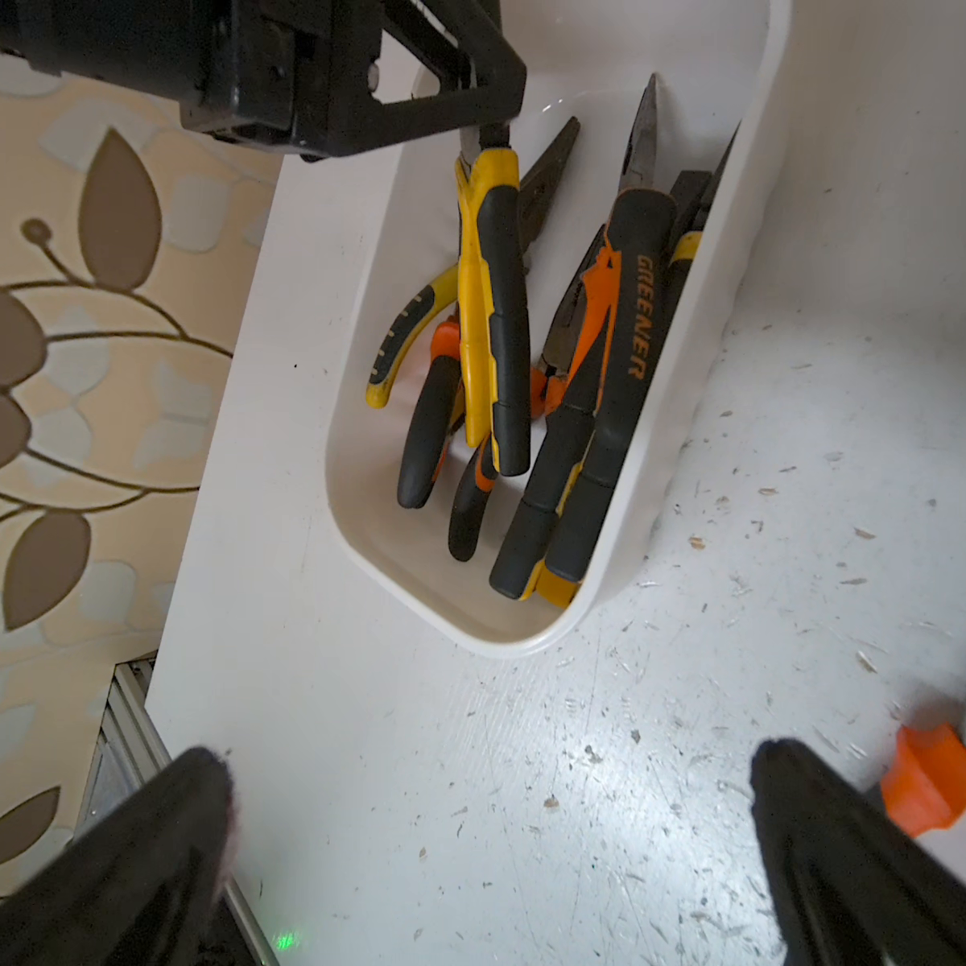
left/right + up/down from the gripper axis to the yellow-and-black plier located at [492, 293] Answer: Right: 0.2 cm, up: 5.5 cm.
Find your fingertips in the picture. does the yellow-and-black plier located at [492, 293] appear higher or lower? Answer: Higher.
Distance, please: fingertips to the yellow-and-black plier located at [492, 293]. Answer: Roughly 14.8 cm.
